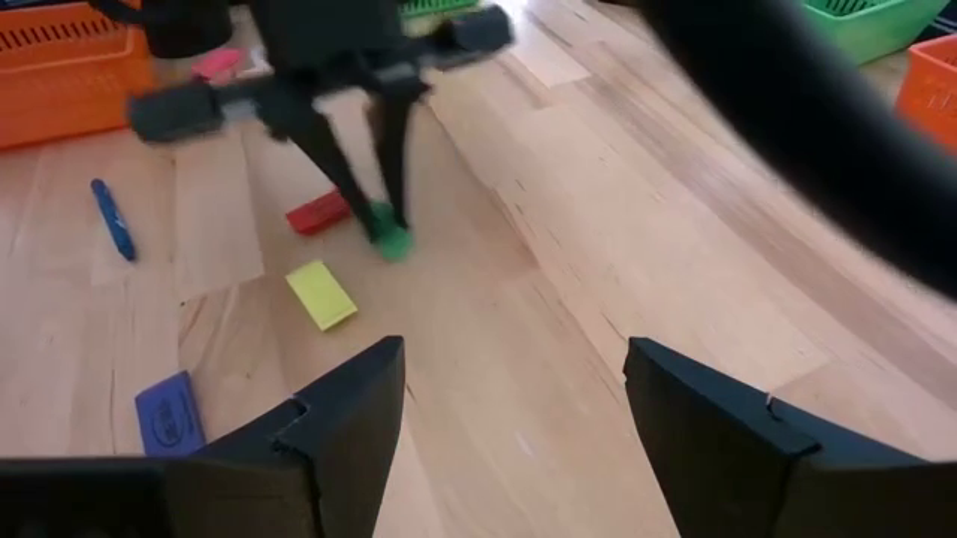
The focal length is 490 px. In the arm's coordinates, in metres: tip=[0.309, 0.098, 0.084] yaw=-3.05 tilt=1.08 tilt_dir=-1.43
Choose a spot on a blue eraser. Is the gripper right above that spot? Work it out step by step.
Blue eraser: at (171, 426)
Going straight down, the gripper lands at: (521, 494)
Offset right in the image ~ -0.146 m
Offset up in the image ~ 0.025 m
Image right, in the arm's axes = (cos(yaw), sin(yaw)) = (cos(-3.05), sin(-3.05)) = (-0.996, -0.091)
Image up, in the arm's axes = (-sin(yaw), cos(yaw)) = (0.091, -0.996)
Move = offset right * image right + offset up * image up = -0.146 * (-0.996, -0.091) + 0.025 * (0.091, -0.996) = (0.148, -0.012) m
Goal = tip + move = (0.309, 0.098) + (0.148, -0.012) = (0.457, 0.086) m
Distance to move = sqrt(0.148**2 + (-0.012)**2) = 0.148 m
Lined up (within 0.02 m)? 0.148 >= 0.02, so no
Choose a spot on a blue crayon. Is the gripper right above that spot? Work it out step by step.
Blue crayon: at (105, 199)
Going straight down, the gripper lands at: (521, 494)
Offset right in the image ~ -0.254 m
Offset up in the image ~ 0.177 m
Image right, in the arm's axes = (cos(yaw), sin(yaw)) = (cos(-3.05), sin(-3.05)) = (-0.996, -0.091)
Image up, in the arm's axes = (-sin(yaw), cos(yaw)) = (0.091, -0.996)
Move = offset right * image right + offset up * image up = -0.254 * (-0.996, -0.091) + 0.177 * (0.091, -0.996) = (0.269, -0.153) m
Goal = tip + move = (0.309, 0.098) + (0.269, -0.153) = (0.578, -0.055) m
Distance to move = sqrt(0.269**2 + (-0.153)**2) = 0.309 m
Lined up (within 0.02 m)? 0.309 >= 0.02, so no
